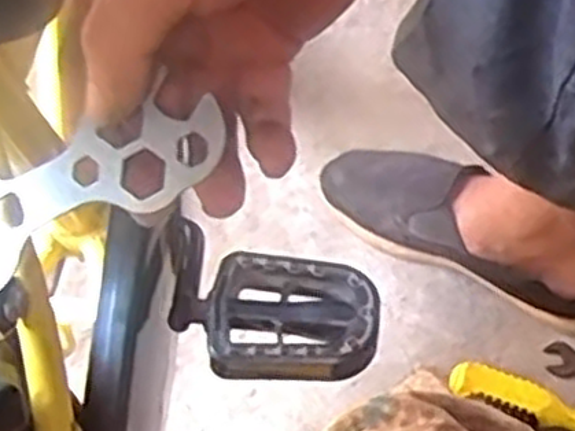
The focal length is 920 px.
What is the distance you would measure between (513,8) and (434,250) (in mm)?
248

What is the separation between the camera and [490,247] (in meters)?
0.681

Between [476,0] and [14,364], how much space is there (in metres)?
0.341

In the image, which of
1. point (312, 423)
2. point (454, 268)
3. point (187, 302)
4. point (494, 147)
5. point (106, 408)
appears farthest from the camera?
point (454, 268)

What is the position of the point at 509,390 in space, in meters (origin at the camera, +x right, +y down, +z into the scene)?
(0.159, 0.125, 0.657)

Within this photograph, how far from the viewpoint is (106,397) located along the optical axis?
416 millimetres

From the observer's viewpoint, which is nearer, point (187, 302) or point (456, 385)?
point (187, 302)

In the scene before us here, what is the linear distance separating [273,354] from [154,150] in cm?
16.9

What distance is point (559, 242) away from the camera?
0.654m

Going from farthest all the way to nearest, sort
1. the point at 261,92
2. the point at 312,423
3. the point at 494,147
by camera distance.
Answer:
the point at 312,423 → the point at 494,147 → the point at 261,92

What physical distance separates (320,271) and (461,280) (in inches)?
12.00

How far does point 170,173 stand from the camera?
29.5 cm

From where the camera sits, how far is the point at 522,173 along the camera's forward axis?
61.2 centimetres

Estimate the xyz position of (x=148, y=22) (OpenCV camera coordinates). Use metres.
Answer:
(-0.041, -0.056, 0.275)

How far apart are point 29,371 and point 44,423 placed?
0.021 m

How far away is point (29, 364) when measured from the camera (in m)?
0.340

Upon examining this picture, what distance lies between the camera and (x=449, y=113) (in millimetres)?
622

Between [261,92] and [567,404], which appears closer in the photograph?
[261,92]

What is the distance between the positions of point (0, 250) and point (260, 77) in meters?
0.106

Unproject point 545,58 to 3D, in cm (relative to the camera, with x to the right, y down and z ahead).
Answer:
(15.1, -9.2, 55.1)

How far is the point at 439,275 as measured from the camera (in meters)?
0.747

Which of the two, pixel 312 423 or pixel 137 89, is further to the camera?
pixel 312 423

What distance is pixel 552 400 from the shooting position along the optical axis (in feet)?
2.139
